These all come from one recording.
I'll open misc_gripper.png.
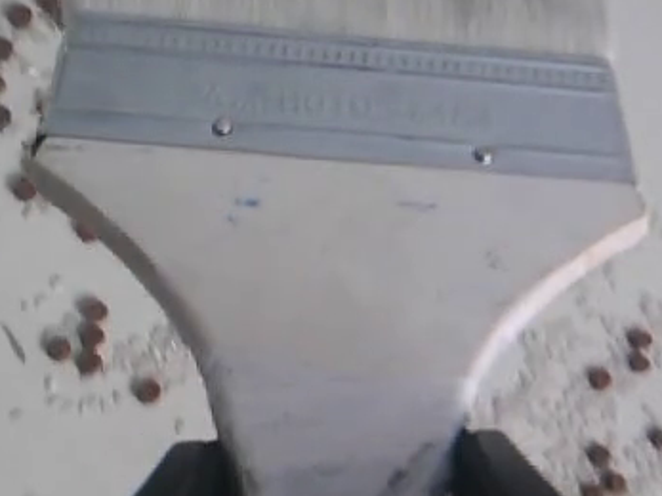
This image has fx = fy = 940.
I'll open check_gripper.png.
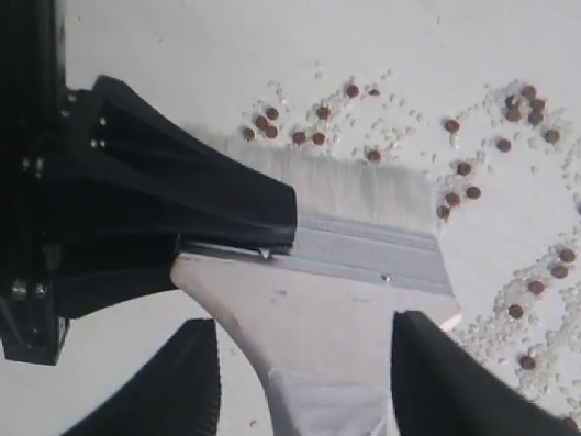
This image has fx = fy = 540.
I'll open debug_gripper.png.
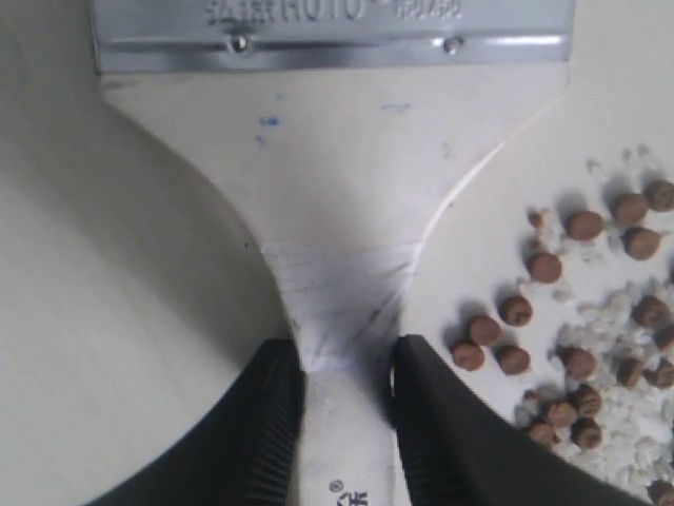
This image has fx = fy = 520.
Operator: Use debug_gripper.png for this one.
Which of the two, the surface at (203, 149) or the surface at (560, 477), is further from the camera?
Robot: The surface at (203, 149) is more distant.
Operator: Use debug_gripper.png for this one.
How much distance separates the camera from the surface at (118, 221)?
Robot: Approximately 4.6 in.
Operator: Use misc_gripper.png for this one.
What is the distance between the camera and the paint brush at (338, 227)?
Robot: It's roughly 4.5 in from the lens.
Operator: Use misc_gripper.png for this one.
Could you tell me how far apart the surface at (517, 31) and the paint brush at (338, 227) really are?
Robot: They're about 1.6 in apart.
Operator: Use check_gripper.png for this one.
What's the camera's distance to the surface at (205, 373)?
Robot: 3.9 in from the camera.
